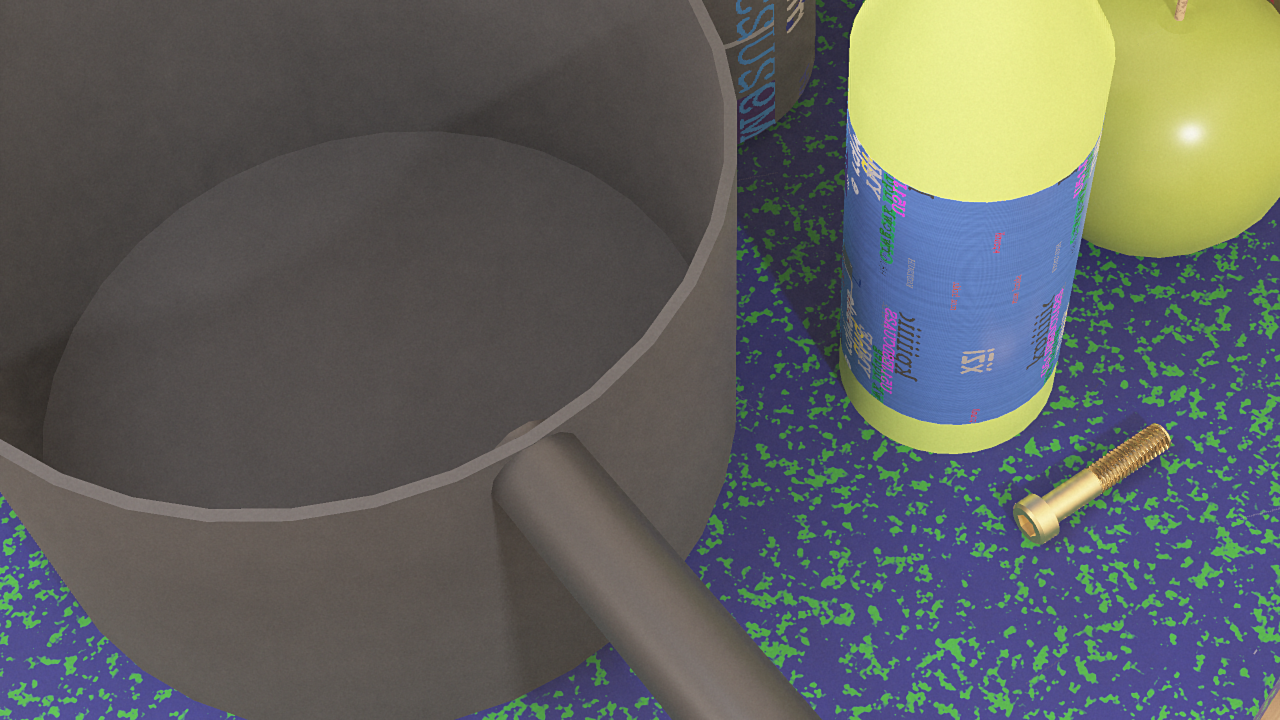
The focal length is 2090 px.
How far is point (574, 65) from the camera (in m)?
0.576
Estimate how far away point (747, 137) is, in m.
0.612
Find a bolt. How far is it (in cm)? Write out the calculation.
Pixel: (1087, 484)
Edges: (1020, 529), (1166, 432)
Size in the image = sqrt((1166 - 1020)**2 + (529 - 432)**2) = 175 px
Physical size ~ 4.7 cm
Depth = focal length * physical size / size in the image = 2090 * 4.7 / 175 = 56.1 cm
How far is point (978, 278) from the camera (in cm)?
49.0
